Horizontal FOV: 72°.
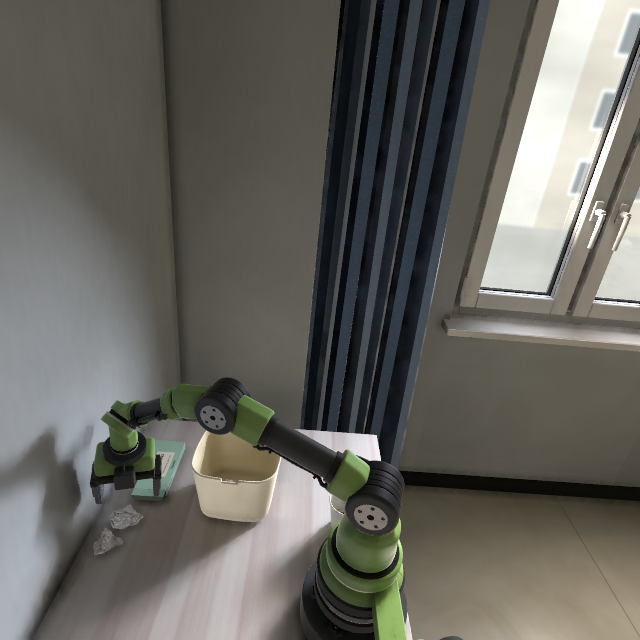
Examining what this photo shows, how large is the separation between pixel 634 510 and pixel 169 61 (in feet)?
8.297

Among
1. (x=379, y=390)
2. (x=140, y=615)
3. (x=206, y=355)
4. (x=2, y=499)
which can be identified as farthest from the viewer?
(x=379, y=390)

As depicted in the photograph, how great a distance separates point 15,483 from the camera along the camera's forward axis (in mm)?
608

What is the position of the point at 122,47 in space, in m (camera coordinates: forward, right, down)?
(0.820, -0.369, -0.509)

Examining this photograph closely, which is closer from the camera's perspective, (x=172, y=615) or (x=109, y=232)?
(x=172, y=615)

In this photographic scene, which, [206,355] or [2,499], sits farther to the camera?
[206,355]

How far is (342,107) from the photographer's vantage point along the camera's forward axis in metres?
1.279

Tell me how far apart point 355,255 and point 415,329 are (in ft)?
1.133

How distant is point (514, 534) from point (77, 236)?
76.43 inches

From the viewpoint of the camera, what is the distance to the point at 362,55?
1.111m

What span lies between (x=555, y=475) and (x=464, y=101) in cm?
168.6

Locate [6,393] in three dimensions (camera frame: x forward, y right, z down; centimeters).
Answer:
(57.3, -41.0, 9.6)

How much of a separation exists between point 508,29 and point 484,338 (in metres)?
0.962

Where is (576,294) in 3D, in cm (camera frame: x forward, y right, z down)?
(167.8, 98.2, -9.8)

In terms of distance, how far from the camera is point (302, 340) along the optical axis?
137.3 centimetres

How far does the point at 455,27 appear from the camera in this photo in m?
1.090

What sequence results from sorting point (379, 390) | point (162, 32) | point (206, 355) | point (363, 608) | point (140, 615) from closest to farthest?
point (363, 608)
point (140, 615)
point (162, 32)
point (206, 355)
point (379, 390)

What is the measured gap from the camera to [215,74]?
1.051 m

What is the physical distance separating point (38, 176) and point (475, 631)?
5.787 ft

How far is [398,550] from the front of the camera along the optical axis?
679 millimetres

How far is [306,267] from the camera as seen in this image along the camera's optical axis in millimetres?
1267

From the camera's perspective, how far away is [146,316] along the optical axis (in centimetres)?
106.8
